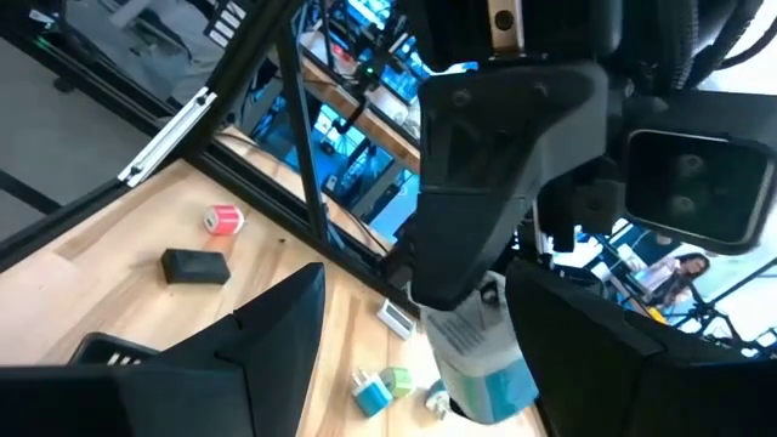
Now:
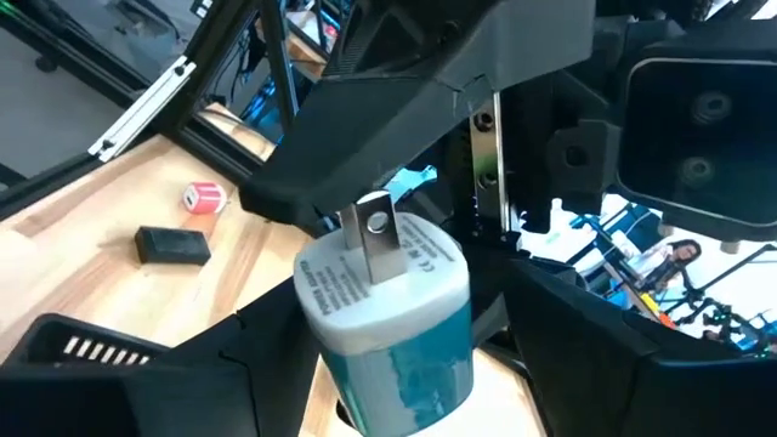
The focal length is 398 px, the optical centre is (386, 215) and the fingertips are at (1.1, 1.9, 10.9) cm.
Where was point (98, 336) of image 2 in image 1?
[135, 353]
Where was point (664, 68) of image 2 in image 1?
[652, 138]
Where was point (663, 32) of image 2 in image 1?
[650, 105]
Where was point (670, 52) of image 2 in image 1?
[656, 127]
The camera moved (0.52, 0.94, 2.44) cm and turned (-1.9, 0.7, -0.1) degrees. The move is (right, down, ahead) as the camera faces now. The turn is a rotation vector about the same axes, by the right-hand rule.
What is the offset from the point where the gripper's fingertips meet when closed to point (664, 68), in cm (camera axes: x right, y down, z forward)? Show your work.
In image 1: (652, 138)
Lens distortion: small
Corrected for the turn = (652, 138) rotated by (1.9, -0.7, 0.1) degrees = (647, 125)
Disparity in y = 125 − 68 = 57 px
Pixels from centre = 125 − 215 = -90 px
Depth = (focal length × move down − pixels from centre × move ahead) / disparity = (398 × 0.94 − (-90) × 2.44) / 57 = (374.12 − (-219.6)) / 57 = 593.72 / 57 = 10.4 cm
Right of the camera = (x − centre x) × depth / focal length = (664 − 386) × 10.4 / 398 = 7.3 cm
Down from the camera = (y − centre y) × depth / focal length = (68 − 215) × 10.4 / 398 = -3.8 cm
Offset = (right, down, depth) − fingertips = (7.3, -3.8, 10.4) − (1.1, 1.9, 10.9) = (6.2, -5.7, -0.5) cm
Between the fingers? no
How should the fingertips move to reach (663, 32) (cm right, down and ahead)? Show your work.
In image 1: (650, 105)
Lens distortion: small
Corrected for the turn = (650, 105) rotated by (1.9, -0.7, 0.1) degrees = (646, 92)
Disparity in y = 92 − 32 = 60 px
Pixels from centre = 92 − 215 = -123 px
Depth = (focal length × move down − pixels from centre × move ahead) / disparity = (398 × 0.94 − (-123) × 2.44) / 60 = (374.12 − (-300.12)) / 60 = 674.24 / 60 = 11.2 cm
Right of the camera = (x − centre x) × depth / focal length = (663 − 386) × 11.2 / 398 = 7.8 cm
Down from the camera = (y − centre y) × depth / focal length = (32 − 215) × 11.2 / 398 = -5.1 cm
Offset = (right, down, depth) − fingertips = (7.8, -5.1, 11.2) − (1.1, 1.9, 10.9) = (6.7, -7.0, 0.3) cm
Between the fingers? no
